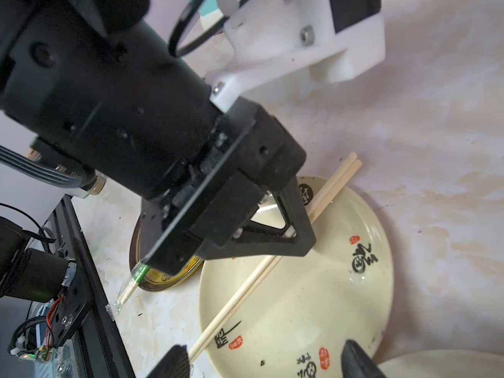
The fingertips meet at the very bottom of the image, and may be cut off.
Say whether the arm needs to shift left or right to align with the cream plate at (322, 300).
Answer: right
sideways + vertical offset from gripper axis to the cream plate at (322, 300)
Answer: Right 39 millimeters, then down 40 millimeters
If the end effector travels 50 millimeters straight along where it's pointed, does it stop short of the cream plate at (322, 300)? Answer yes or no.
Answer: Yes
